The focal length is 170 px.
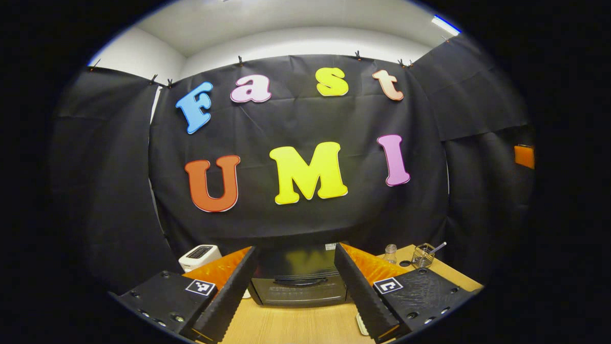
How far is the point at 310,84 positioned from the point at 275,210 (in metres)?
0.734

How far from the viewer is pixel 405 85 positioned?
768 millimetres

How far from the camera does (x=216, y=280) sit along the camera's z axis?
0.070 metres

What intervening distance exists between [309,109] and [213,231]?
32.02 inches

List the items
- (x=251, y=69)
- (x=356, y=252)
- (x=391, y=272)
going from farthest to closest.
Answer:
1. (x=251, y=69)
2. (x=356, y=252)
3. (x=391, y=272)

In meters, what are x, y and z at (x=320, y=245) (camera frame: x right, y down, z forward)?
(0.055, 0.282, 0.500)

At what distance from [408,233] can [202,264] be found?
980 mm

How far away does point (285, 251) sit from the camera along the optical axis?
478 millimetres

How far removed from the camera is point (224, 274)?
8.0 cm

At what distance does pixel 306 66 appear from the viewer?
29.64 inches

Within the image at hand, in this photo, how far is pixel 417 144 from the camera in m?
0.737

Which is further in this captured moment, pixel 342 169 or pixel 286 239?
pixel 342 169

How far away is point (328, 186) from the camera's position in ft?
2.390

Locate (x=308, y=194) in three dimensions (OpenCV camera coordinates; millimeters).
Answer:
(12, 111, 718)

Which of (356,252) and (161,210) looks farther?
(161,210)

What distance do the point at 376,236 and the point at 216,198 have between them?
809 mm

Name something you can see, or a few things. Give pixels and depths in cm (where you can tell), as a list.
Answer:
- wooden table (288, 330)
- white appliance (199, 256): 44.9 cm
- small glass bottle (391, 253)
- black electric oven (298, 289)
- spoon (439, 248)

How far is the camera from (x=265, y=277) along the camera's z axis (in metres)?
0.320
